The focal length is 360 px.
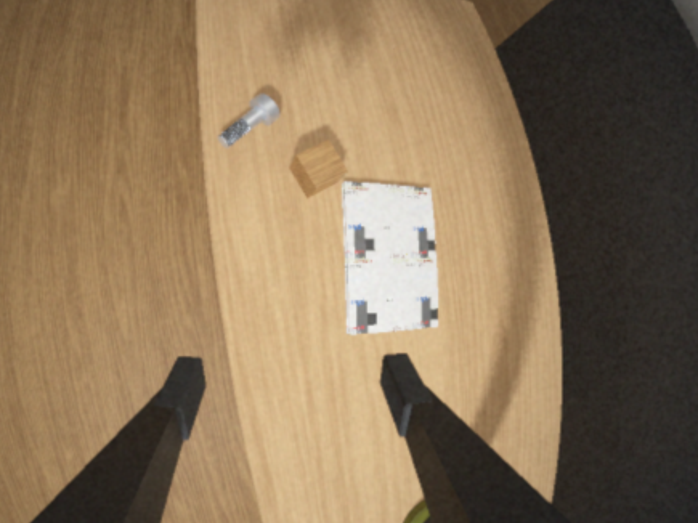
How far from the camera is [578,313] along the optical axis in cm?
69.3

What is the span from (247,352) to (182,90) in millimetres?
964

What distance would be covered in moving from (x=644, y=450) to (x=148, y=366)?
1.249 meters

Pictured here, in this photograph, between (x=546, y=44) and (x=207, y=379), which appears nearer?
(x=546, y=44)

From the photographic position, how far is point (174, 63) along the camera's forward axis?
95.0 cm

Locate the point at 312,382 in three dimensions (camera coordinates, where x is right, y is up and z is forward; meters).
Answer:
(-0.040, -0.139, 0.392)

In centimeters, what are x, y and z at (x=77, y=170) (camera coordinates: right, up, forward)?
(-80.5, 27.5, 82.4)

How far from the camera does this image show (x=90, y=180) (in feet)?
2.749

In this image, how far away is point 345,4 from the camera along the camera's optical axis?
1.512 feet

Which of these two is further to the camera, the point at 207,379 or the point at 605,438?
the point at 207,379

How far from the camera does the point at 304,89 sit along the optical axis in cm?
42.1

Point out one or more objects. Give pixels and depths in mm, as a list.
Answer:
- bolt [249,121]: 365 mm
- book [389,257]: 427 mm
- cube [318,169]: 372 mm

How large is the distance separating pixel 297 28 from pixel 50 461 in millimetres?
1316

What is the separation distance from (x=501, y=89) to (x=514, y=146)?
0.372 feet

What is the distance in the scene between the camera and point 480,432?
1.545ft

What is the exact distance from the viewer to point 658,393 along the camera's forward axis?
0.487m

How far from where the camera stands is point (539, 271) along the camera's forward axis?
21.04 inches

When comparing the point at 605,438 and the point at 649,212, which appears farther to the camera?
the point at 605,438
